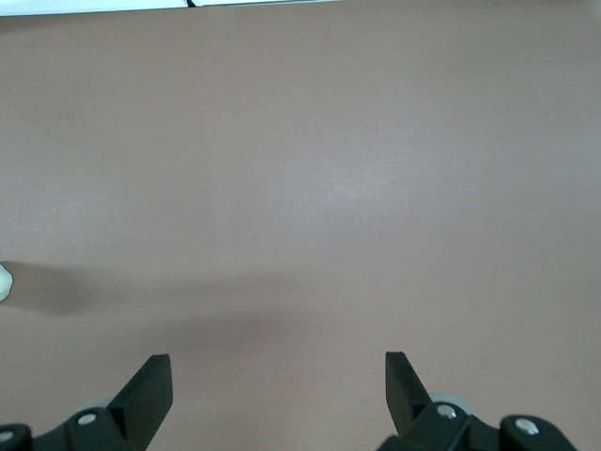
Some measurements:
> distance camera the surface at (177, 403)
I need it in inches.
25 inches
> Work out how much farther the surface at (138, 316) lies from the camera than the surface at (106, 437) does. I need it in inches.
21 inches
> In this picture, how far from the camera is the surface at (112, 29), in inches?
24 inches
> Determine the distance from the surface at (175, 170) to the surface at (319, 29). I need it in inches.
14 inches
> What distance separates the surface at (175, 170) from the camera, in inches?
25 inches
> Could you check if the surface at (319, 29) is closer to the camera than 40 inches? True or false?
true
